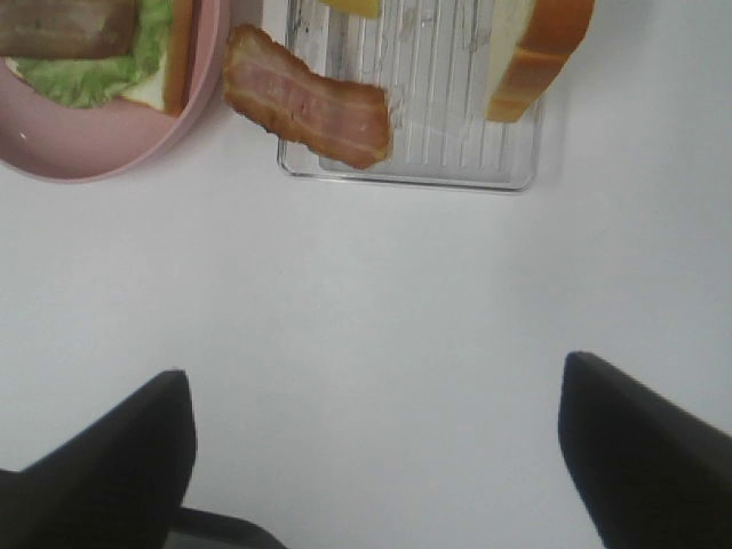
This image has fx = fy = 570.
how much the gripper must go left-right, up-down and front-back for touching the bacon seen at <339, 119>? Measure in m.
0.011 metres to the left, 0.027 metres up, 0.236 metres forward
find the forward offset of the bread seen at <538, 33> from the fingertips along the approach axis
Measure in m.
0.119 metres
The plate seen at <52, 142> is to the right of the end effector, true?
No
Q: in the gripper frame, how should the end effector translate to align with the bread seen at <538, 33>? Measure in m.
0.064 metres to the right, 0.072 metres up
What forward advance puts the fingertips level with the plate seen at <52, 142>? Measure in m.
0.284 metres
